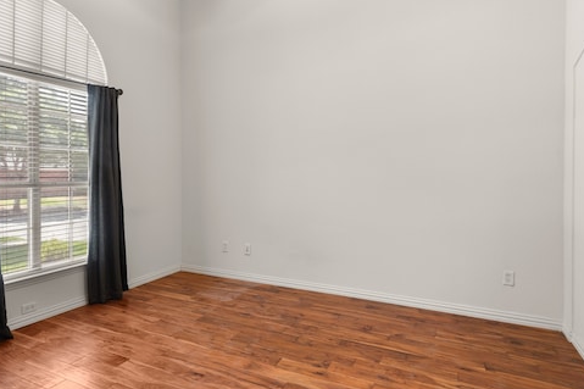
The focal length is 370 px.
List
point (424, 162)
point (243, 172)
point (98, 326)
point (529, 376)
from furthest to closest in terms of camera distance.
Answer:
1. point (243, 172)
2. point (424, 162)
3. point (98, 326)
4. point (529, 376)

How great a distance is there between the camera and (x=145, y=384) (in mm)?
2084

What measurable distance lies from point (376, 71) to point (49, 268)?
135 inches

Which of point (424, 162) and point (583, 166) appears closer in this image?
point (583, 166)

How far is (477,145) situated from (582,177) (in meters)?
0.77

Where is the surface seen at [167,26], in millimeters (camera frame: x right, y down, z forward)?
(-1506, -2034, 4183)

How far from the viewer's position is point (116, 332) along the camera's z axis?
2.76 metres

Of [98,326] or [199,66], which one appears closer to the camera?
[98,326]

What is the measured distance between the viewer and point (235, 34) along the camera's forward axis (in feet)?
13.4

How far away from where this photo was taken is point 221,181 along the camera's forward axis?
14.0 feet

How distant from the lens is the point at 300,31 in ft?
12.4

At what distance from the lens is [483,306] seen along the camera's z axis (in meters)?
3.28

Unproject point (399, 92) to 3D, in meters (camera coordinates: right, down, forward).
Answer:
(0.98, -0.95, 3.43)

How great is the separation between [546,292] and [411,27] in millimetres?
2466

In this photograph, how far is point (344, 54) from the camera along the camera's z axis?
11.8 feet

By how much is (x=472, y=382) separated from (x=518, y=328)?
109cm

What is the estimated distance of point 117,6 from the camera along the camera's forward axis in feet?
11.5

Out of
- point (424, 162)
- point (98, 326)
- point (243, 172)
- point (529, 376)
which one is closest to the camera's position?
point (529, 376)

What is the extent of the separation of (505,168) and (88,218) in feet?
12.1

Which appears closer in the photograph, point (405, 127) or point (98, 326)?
point (98, 326)

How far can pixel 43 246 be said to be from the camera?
2.94 meters

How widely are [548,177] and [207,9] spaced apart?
385 centimetres

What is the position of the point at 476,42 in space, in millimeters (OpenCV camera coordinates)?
(1542, -1295, 3170)
